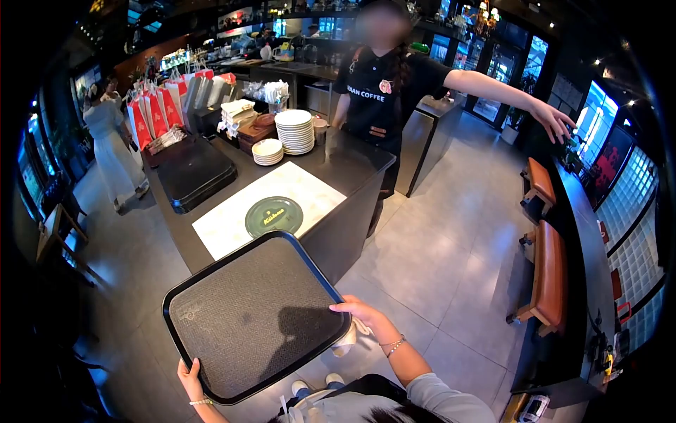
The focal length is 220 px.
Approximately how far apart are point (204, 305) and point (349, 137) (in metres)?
0.956

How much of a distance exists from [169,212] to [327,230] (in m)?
0.598

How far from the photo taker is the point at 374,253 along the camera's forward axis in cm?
169.0

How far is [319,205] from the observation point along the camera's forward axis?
690mm

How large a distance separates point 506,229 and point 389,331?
249.8cm

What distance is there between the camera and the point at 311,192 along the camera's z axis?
725 millimetres

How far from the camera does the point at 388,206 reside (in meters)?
2.094

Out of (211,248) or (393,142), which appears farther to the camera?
(393,142)

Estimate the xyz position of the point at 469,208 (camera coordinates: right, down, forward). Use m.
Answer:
(1.481, -0.106, 2.222)

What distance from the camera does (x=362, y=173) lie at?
32.49 inches

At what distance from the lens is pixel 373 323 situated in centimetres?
42.8

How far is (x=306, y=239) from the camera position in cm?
65.1

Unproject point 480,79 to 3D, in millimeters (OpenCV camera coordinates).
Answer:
(394, -396, 429)

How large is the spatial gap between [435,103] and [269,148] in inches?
81.32

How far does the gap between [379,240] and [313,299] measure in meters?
1.408

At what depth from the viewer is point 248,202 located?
0.670m

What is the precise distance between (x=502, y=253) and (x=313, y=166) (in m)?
2.150

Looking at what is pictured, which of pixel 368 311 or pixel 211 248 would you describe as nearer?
pixel 368 311

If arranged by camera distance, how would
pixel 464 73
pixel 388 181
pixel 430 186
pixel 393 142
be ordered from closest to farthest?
pixel 464 73, pixel 393 142, pixel 388 181, pixel 430 186

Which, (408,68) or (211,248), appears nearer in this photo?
(211,248)

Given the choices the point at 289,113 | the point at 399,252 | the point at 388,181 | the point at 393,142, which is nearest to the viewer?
the point at 289,113

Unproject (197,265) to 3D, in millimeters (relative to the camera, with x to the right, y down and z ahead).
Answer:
(-417, 139, 506)

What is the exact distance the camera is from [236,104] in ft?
2.607
